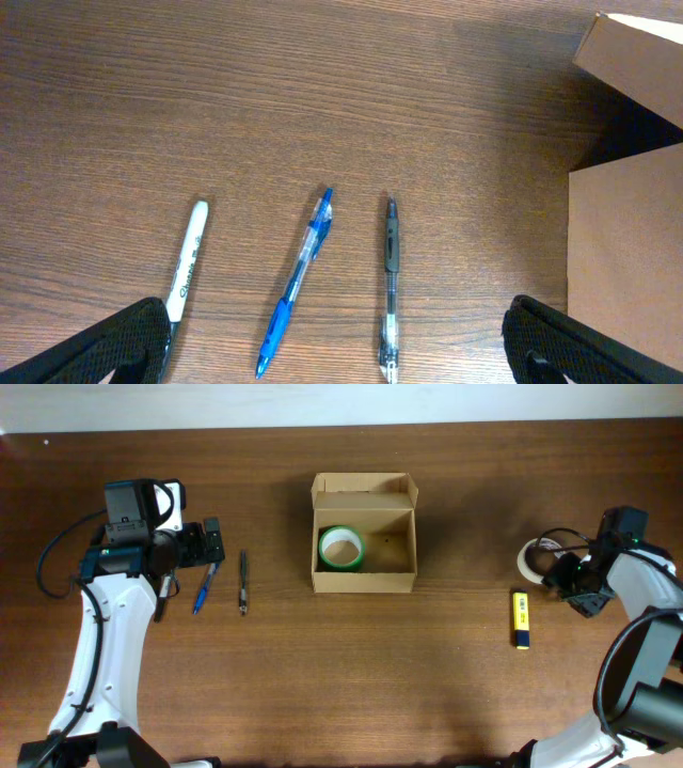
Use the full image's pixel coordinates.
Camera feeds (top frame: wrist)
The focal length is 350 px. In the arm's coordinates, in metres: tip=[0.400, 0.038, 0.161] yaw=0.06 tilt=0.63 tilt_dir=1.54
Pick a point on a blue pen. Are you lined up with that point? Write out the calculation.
Blue pen: pixel (296, 283)
Spot straight below the gripper: (325, 275)
Offset right in the picture ≈ -0.021 m
Offset up in the picture ≈ -0.005 m
Picture right, in the arm's axes = (cos(yaw), sin(yaw)) = (cos(0.06), sin(0.06)) = (0.998, 0.060)
Picture up, in the arm's axes = (-sin(yaw), cos(yaw)) = (-0.060, 0.998)
Move = offset right * picture right + offset up * picture up = -0.021 * (0.998, 0.060) + (-0.005) * (-0.060, 0.998) = (-0.021, -0.006) m
Goal = tip + move = (0.400, 0.038) + (-0.021, -0.006) = (0.379, 0.032) m
Distance to move = sqrt((-0.021)^2 + (-0.006)^2) = 0.022 m
Lined up (within 0.02 m)? 0.022 >= 0.02, so no
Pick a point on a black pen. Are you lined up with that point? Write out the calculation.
Black pen: pixel (390, 286)
Spot straight below the gripper: (325, 275)
Offset right in the picture ≈ 0.050 m
Offset up in the picture ≈ -0.007 m
Picture right, in the arm's axes = (cos(yaw), sin(yaw)) = (cos(0.06), sin(0.06)) = (0.998, 0.060)
Picture up, in the arm's axes = (-sin(yaw), cos(yaw)) = (-0.060, 0.998)
Move = offset right * picture right + offset up * picture up = 0.050 * (0.998, 0.060) + (-0.007) * (-0.060, 0.998) = (0.050, -0.004) m
Goal = tip + move = (0.400, 0.038) + (0.050, -0.004) = (0.450, 0.034) m
Distance to move = sqrt(0.050^2 + (-0.004)^2) = 0.050 m
Lined up (within 0.02 m)? 0.050 >= 0.02, so no
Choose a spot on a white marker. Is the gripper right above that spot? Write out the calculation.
White marker: pixel (188, 260)
Spot straight below the gripper: (325, 275)
Offset right in the picture ≈ -0.099 m
Offset up in the picture ≈ 0.011 m
Picture right, in the arm's axes = (cos(yaw), sin(yaw)) = (cos(0.06), sin(0.06)) = (0.998, 0.060)
Picture up, in the arm's axes = (-sin(yaw), cos(yaw)) = (-0.060, 0.998)
Move = offset right * picture right + offset up * picture up = -0.099 * (0.998, 0.060) + 0.011 * (-0.060, 0.998) = (-0.099, 0.005) m
Goal = tip + move = (0.400, 0.038) + (-0.099, 0.005) = (0.301, 0.043) m
Distance to move = sqrt((-0.099)^2 + 0.005^2) = 0.099 m
Lined up (within 0.02 m)? 0.099 >= 0.02, so no
